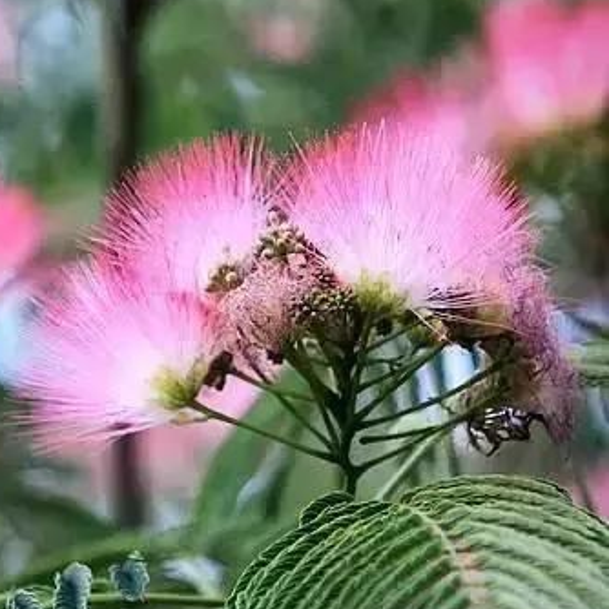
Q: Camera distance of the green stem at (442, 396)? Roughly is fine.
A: about 56 cm
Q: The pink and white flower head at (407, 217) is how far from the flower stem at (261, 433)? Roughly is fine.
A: about 5 cm
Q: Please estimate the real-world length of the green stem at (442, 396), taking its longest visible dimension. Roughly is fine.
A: about 3 cm
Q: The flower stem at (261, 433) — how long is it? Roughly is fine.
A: about 3 cm
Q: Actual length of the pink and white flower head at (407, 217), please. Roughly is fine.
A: about 4 cm
